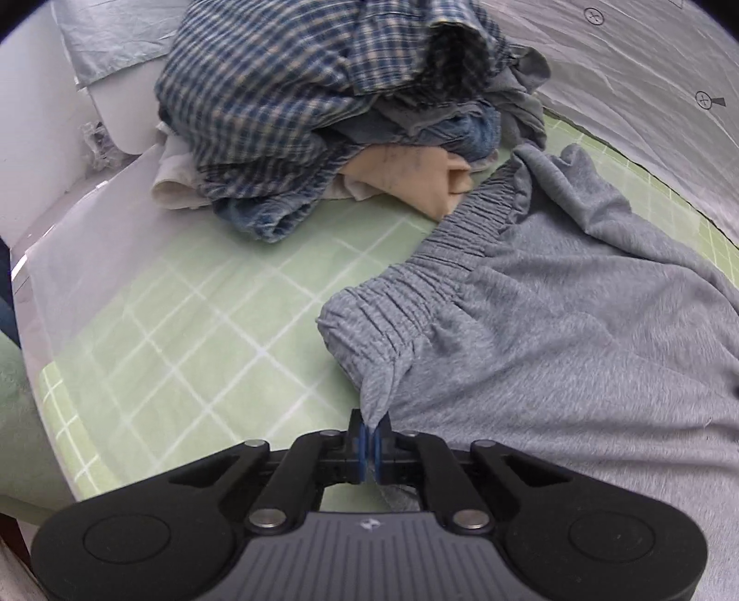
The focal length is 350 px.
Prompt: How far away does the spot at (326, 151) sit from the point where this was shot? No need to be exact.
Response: 23 cm from the camera.

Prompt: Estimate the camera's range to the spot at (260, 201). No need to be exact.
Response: It's 22 cm away.

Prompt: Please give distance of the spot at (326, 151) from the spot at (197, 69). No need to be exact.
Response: Straight line: 11 cm.

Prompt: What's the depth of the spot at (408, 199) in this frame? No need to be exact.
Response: Estimated at 24 cm.

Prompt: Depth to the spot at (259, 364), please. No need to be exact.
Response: The camera is 19 cm from the spot at (259, 364).

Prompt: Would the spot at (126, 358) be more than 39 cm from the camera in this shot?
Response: No.

